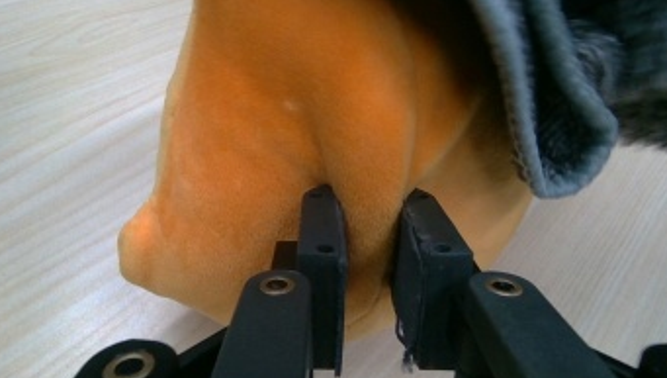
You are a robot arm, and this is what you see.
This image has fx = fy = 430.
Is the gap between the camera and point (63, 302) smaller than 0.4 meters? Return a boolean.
true

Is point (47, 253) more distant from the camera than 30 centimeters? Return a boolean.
false

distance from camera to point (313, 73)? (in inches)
3.5 inches

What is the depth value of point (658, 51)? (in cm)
9.6 centimeters

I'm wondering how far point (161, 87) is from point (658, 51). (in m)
0.215 meters

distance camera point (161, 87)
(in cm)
23.0 centimeters

